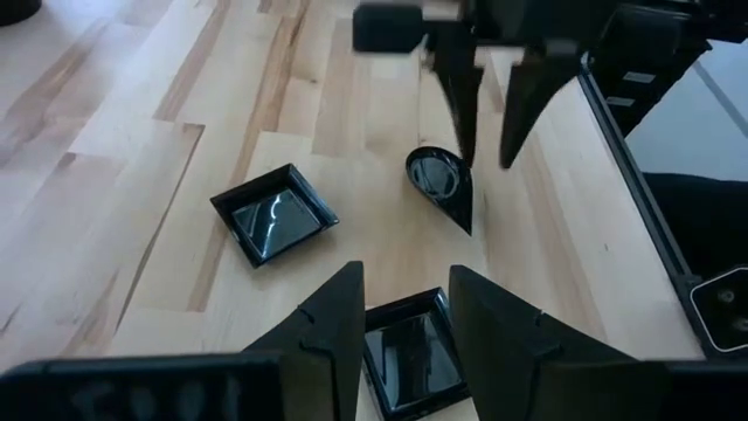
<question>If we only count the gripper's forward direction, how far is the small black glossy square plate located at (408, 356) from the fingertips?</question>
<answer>8.2 centimeters</answer>
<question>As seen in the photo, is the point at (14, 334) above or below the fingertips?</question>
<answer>below</answer>
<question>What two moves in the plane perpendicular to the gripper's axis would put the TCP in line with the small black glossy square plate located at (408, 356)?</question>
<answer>right: 0.8 centimeters, down: 9.7 centimeters</answer>
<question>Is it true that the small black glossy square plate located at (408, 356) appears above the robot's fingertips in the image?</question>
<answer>no</answer>
